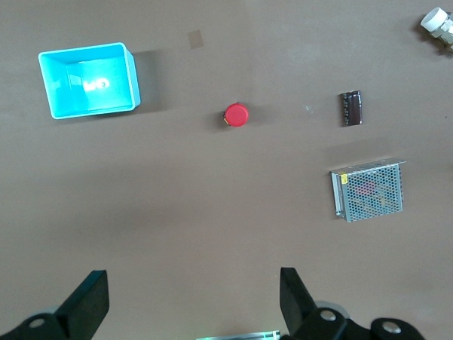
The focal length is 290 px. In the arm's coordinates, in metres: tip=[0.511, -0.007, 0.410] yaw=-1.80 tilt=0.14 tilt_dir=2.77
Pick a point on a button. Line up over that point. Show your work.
Button: at (236, 115)
Where the gripper would land: (213, 148)
Error right in the image ≈ 0.041 m
Error up in the image ≈ 0.067 m
Image right, in the arm's axes = (cos(yaw), sin(yaw)) = (cos(-1.80), sin(-1.80)) = (-0.227, -0.974)
Image up, in the arm's axes = (-sin(yaw), cos(yaw)) = (0.974, -0.227)
Move = error right × image right + error up × image up = 0.041 × (-0.227, -0.974) + 0.067 × (0.974, -0.227) = (0.056, -0.055) m
Goal = tip + move = (0.511, -0.007) + (0.056, -0.055) = (0.567, -0.062) m
Length of the move = √(0.056² + (-0.055)²) = 0.078 m
Lined up before the move (within 0.02 m)? 0.078 ≥ 0.02, so no
